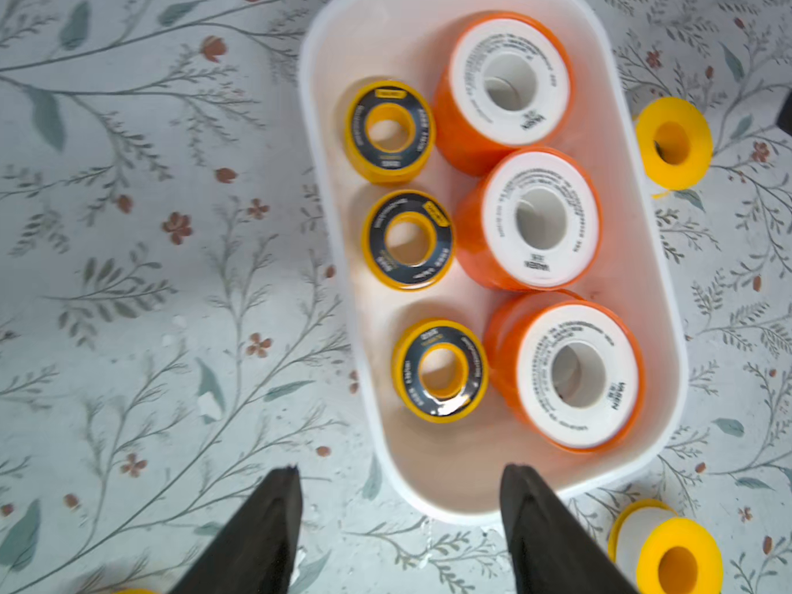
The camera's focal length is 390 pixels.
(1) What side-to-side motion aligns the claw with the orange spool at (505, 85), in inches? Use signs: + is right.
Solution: 2.1
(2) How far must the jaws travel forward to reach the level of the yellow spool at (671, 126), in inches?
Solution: 8.2
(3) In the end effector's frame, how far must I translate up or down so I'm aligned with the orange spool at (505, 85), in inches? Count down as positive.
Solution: -3.0
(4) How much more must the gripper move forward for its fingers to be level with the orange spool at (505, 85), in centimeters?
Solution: 18.1
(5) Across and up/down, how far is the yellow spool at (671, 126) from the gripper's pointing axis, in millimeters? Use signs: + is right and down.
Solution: 173, -51
